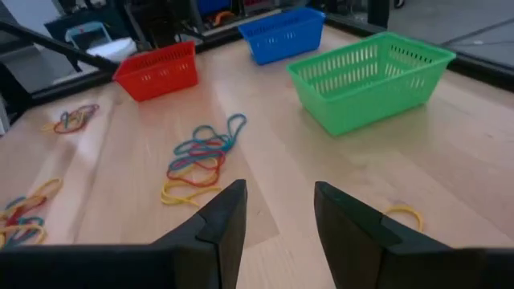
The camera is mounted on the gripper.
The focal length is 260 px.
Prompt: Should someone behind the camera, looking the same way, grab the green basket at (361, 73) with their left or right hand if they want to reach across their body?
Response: Left

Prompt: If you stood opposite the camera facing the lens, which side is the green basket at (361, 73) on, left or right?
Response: Left

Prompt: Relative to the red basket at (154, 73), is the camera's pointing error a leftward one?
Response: No

